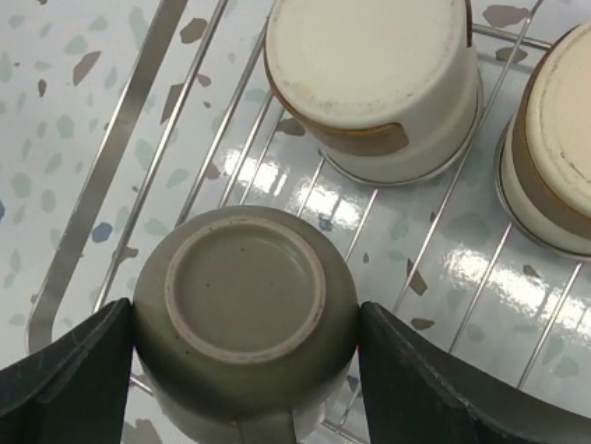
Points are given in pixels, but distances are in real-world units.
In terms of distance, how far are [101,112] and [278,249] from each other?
0.251m

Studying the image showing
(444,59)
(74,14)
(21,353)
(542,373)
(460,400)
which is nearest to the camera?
(460,400)

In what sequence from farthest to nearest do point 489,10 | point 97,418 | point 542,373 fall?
point 489,10, point 542,373, point 97,418

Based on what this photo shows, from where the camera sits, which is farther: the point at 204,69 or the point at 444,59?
the point at 204,69

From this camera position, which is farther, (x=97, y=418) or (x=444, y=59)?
(x=444, y=59)

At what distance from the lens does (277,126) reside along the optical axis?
1.008ft

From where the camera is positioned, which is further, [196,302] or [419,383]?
[196,302]

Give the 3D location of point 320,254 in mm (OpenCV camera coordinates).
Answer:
(6, 8, 140)

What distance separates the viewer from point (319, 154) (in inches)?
11.74

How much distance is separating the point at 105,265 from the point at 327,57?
8.23 inches

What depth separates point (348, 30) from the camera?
0.180 meters

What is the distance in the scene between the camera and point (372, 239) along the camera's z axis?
28.3 cm

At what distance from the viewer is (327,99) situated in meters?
0.179

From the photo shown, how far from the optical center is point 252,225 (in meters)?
0.138

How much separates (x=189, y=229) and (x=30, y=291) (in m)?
0.250

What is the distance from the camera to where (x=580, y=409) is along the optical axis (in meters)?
0.245

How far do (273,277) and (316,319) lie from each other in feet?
0.049

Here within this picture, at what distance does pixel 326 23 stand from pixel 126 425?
0.806ft

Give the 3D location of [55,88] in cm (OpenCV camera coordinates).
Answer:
(-16.1, -8.9, 35.9)

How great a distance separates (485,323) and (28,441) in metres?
0.226

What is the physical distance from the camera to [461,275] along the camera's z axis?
0.268 meters

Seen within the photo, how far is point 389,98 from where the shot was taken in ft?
0.570

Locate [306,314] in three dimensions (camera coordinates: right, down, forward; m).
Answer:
(0.002, 0.022, 0.129)
